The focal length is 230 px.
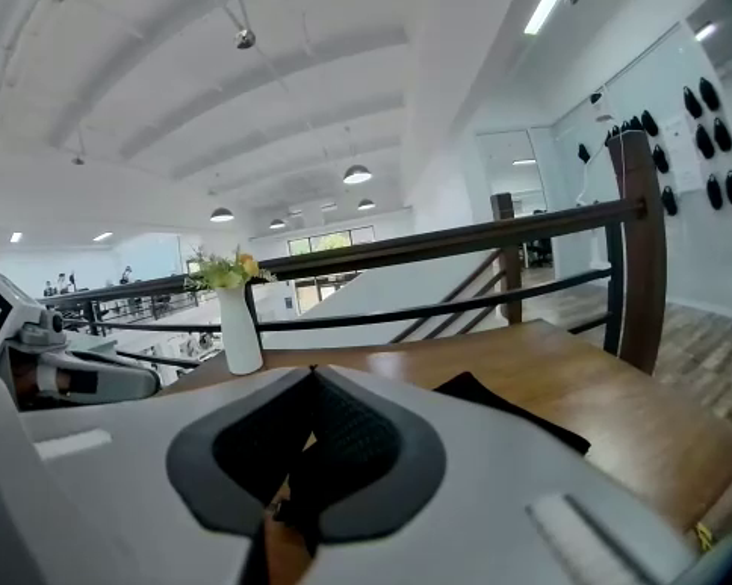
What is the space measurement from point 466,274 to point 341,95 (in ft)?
10.733

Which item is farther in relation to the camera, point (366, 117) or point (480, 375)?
point (366, 117)

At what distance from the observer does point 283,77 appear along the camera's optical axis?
223.0 cm

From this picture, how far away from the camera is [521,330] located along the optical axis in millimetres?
602

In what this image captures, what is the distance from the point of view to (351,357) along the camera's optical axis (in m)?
0.614

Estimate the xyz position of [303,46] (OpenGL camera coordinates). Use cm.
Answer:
(-62.0, 308.1, -183.0)

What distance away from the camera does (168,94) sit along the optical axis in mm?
1680

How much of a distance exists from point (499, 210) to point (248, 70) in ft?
11.446

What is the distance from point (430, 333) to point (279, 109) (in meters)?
3.854

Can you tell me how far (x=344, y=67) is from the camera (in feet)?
7.657

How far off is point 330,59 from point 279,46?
0.746 metres

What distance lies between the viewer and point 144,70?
44.74 inches

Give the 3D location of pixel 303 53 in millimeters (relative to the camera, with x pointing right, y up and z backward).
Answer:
(-650, 3080, -1947)

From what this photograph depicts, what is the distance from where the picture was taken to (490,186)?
9.838ft

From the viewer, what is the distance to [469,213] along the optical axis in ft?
9.883

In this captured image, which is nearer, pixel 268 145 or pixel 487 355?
pixel 487 355

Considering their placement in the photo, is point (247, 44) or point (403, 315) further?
point (247, 44)
